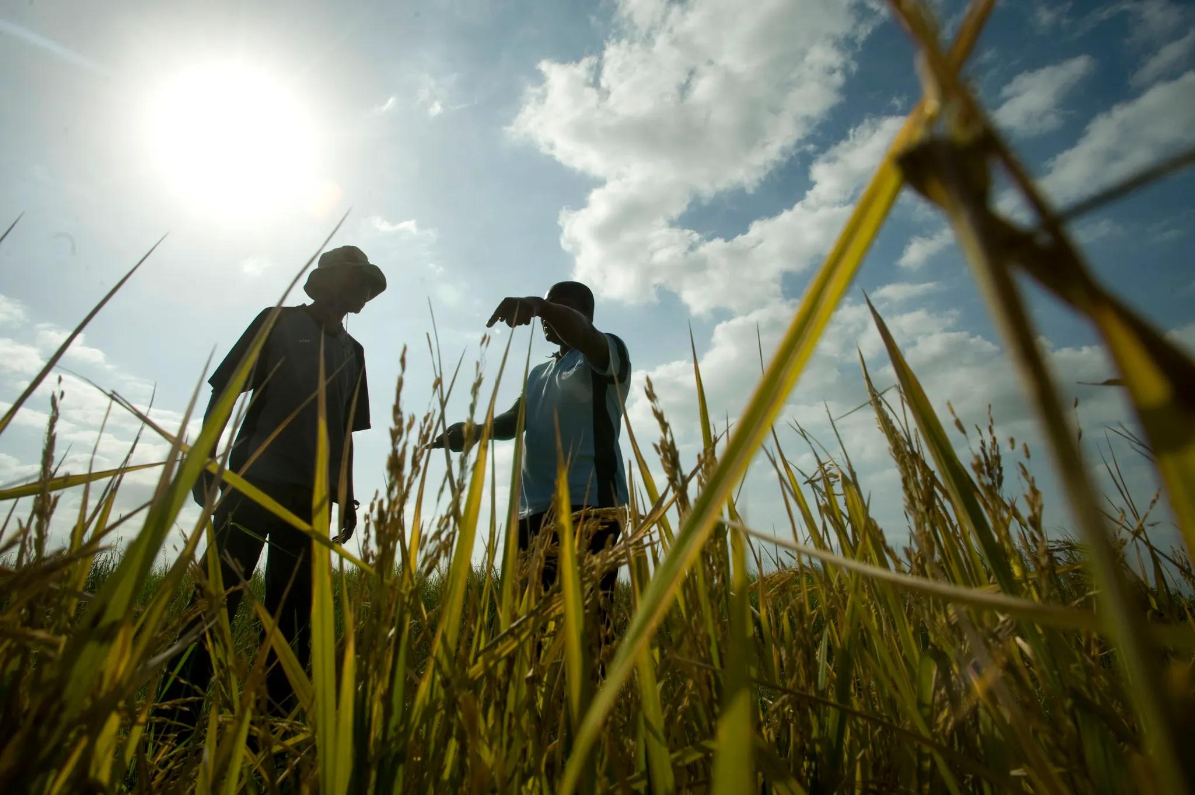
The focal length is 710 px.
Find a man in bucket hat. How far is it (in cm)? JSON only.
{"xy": [286, 461], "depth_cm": 231.9}
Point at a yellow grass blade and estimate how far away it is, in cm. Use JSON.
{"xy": [570, 594], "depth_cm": 80.1}
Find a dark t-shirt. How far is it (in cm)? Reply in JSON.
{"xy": [294, 397], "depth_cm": 243.8}
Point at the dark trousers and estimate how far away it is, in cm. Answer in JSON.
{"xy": [279, 592], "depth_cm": 220.8}
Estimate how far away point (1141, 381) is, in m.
0.489
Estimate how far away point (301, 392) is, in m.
2.450
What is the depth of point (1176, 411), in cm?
48.7
